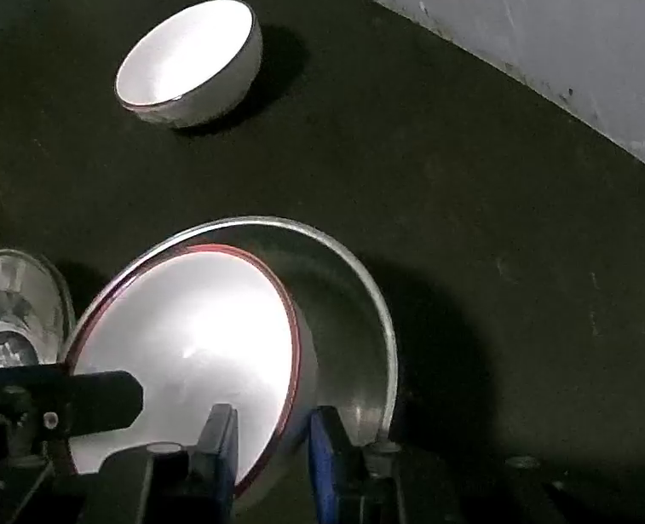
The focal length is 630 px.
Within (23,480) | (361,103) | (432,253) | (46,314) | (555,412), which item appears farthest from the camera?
(361,103)

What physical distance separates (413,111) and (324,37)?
0.090 metres

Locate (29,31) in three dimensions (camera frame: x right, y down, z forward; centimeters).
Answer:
(-27.9, -22.3, 53.3)

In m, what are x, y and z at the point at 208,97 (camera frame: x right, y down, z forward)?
(-0.055, -0.080, 0.296)

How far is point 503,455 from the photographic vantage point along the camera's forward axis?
18.2 cm

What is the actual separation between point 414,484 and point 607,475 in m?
0.111

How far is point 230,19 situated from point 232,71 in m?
0.053

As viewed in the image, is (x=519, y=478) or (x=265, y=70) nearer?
(x=519, y=478)

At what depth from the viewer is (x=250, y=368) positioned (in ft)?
0.565

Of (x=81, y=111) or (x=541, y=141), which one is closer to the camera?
(x=541, y=141)

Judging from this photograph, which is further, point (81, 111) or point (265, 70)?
point (81, 111)

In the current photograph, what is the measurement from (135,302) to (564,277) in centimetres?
14.1

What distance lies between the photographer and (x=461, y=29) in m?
0.287

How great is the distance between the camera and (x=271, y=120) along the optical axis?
31.1cm

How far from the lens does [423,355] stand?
21.1 centimetres

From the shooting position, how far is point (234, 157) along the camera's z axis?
0.307 meters

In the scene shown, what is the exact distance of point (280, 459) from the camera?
14.2 centimetres

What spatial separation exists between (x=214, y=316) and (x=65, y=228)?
188 millimetres

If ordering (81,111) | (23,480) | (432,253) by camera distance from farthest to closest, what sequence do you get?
(81,111) → (432,253) → (23,480)

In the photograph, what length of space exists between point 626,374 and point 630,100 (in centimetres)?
10.1

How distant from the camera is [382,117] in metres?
0.283

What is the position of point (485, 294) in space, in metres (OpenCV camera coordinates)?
(0.057, 0.011, 0.215)

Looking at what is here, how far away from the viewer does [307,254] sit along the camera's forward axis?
18.6 centimetres
